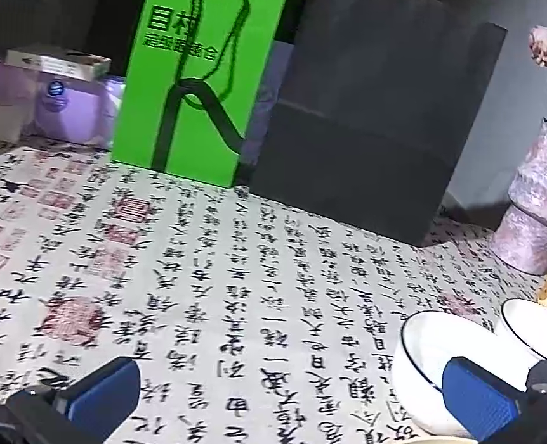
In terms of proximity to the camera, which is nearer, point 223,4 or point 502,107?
point 223,4

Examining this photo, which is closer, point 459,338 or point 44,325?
point 44,325

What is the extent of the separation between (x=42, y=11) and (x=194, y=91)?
2438 millimetres

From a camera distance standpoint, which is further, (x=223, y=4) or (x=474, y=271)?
(x=474, y=271)

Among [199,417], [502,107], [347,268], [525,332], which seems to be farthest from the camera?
[502,107]

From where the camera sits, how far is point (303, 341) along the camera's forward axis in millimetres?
391

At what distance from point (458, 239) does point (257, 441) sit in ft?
1.885

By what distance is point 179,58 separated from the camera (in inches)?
23.15

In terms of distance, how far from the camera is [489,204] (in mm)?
1461

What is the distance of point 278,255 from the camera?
0.522m

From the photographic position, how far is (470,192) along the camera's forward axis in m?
1.604

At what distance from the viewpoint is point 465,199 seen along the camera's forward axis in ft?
5.375

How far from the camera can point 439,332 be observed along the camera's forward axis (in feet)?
1.233

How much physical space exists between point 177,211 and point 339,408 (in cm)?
31.1

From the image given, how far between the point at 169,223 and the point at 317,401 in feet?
0.887

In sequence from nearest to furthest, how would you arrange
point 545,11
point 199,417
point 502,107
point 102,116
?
point 199,417 < point 102,116 < point 545,11 < point 502,107

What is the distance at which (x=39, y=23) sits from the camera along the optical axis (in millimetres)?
2405

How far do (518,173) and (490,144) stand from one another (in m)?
0.923

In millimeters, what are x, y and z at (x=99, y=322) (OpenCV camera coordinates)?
(-132, 75, 336)

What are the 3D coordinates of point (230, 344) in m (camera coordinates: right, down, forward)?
(-0.034, 0.095, 0.359)

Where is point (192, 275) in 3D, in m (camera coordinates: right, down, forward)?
(-0.076, 0.050, 0.436)

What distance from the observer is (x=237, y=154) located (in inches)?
25.21

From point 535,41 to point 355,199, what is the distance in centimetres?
40.2
